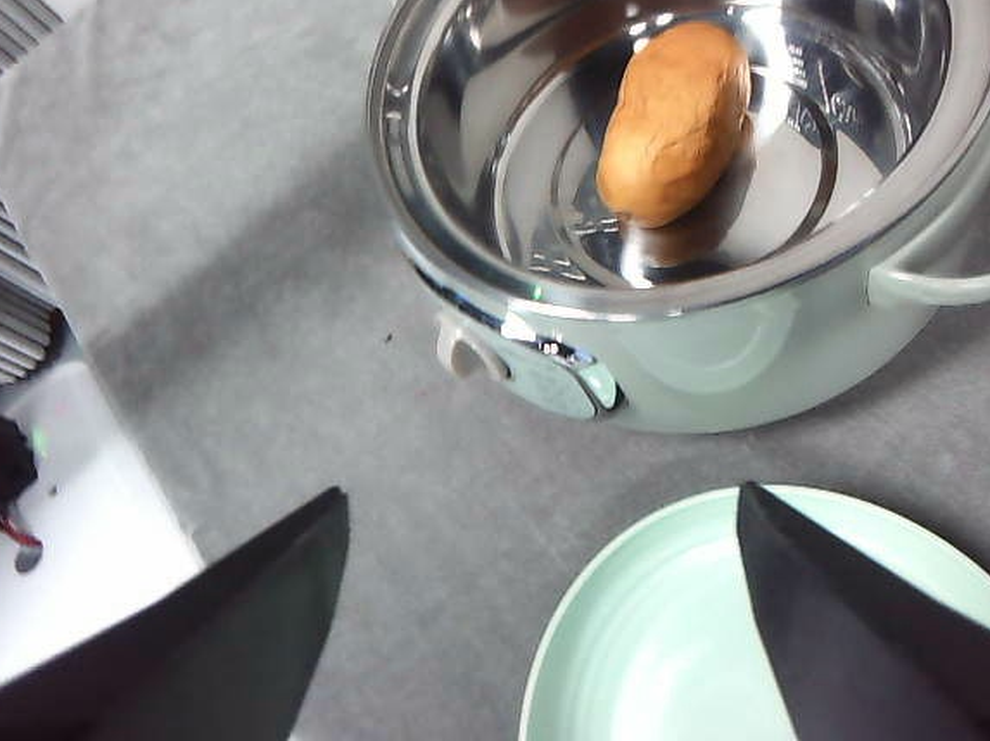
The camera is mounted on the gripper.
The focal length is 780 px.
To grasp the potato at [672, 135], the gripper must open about 5.5 centimetres.
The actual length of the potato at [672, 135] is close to 8.9 centimetres.
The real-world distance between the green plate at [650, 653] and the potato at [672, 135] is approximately 21.5 centimetres.
